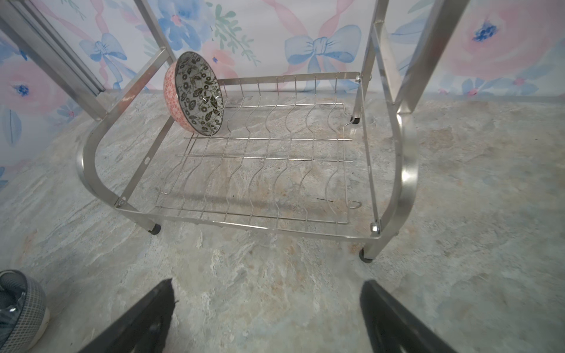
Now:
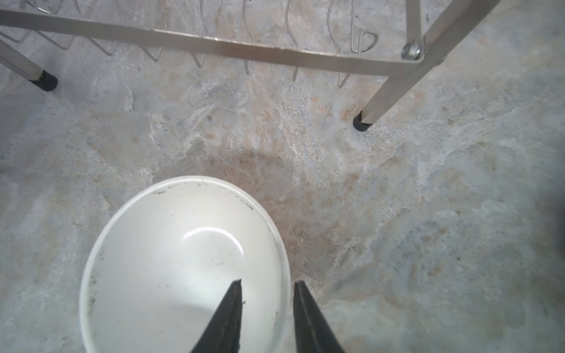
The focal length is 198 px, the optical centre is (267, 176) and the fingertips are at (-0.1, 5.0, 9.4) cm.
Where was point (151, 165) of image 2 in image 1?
[209, 290]
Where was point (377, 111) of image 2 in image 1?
[372, 252]
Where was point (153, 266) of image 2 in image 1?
out of view
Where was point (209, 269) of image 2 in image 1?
out of view
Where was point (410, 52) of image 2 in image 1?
[373, 229]
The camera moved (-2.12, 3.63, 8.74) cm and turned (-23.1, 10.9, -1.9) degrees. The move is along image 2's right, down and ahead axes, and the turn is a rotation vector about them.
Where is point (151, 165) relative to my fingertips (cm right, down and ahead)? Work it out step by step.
Match in image 1: (209, 290)
Lens distortion: small, but non-square pixels can throw off triangulation
Depth by eye ~ 18.1 cm
Right of the camera = (x - centre x) * depth / focal length = (151 - 267) * 18.1 / 198 = -10.6 cm
Down from the camera = (y - centre y) * depth / focal length = (165 - 176) * 18.1 / 198 = -1.0 cm
From the fingertips = (right, down, depth) - fingertips = (-10.6, -1.0, 18.1) - (-0.1, 5.0, 9.4) = (-10.5, -6.0, 8.7) cm
Between the fingers? no
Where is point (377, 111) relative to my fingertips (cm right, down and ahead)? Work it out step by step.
Match in image 1: (372, 252)
Lens distortion: small, but non-square pixels can throw off triangulation
Depth by eye ~ 16.2 cm
Right of the camera ~ 9.1 cm
Down from the camera ~ -5.0 cm
From the fingertips = (right, down, depth) - fingertips = (9.1, -5.0, 16.2) - (-0.1, 5.0, 9.4) = (9.2, -10.0, 6.8) cm
Between the fingers? no
